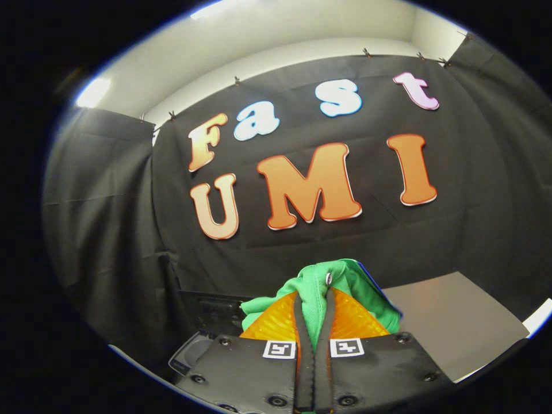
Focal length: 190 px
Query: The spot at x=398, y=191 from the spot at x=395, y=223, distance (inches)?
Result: 5.5 in.
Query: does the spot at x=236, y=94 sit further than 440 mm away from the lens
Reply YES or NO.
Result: YES.
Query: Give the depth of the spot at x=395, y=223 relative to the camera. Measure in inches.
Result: 22.7 in.
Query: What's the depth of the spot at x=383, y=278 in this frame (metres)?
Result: 0.588 m.
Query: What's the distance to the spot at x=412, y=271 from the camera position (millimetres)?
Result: 543 mm.
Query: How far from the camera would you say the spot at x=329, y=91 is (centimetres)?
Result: 66.6 cm.
